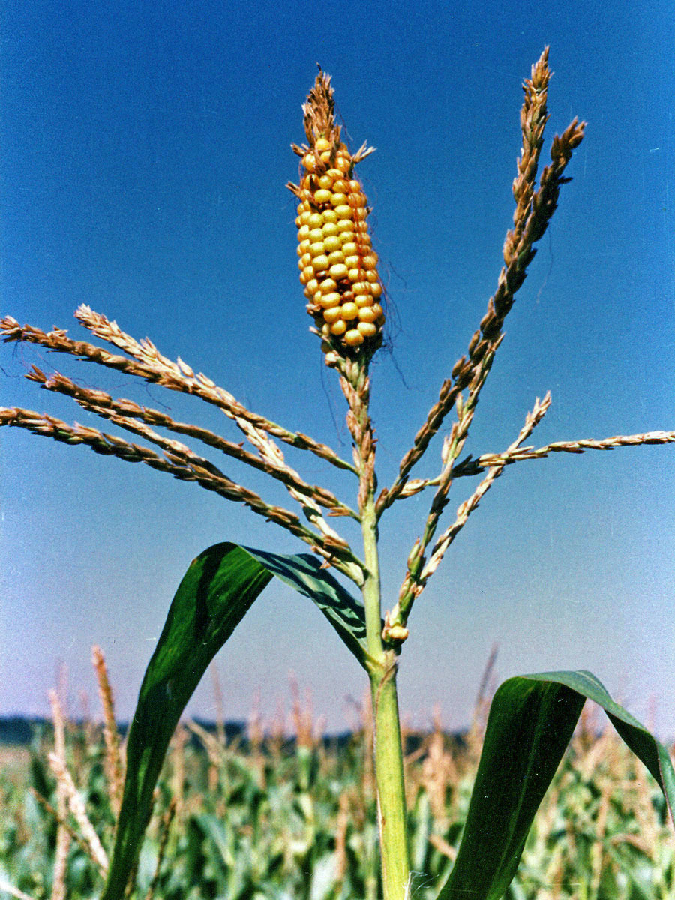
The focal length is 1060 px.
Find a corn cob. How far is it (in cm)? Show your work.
Location: (334, 234)
Endpoints: (320, 72), (350, 347)
Span in the image = √((350 - 320)² + (347 - 72)²) = 277 px
Actual span ≈ 11.5 cm
Distance from the camera = focal length · actual span / span in the image = 1060 · 11.5 / 277 = 44.0 cm
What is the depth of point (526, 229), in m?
0.38
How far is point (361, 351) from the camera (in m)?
0.44
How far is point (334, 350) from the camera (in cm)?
44.1
